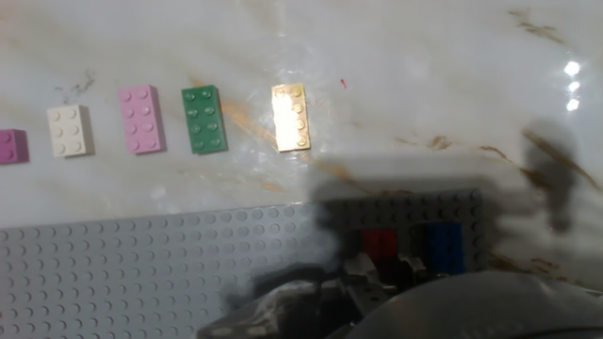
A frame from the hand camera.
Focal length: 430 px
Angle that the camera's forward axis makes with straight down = 1°
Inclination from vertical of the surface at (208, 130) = 87°
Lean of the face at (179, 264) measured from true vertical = 89°
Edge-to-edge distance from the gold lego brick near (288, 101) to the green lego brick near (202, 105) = 1 inch
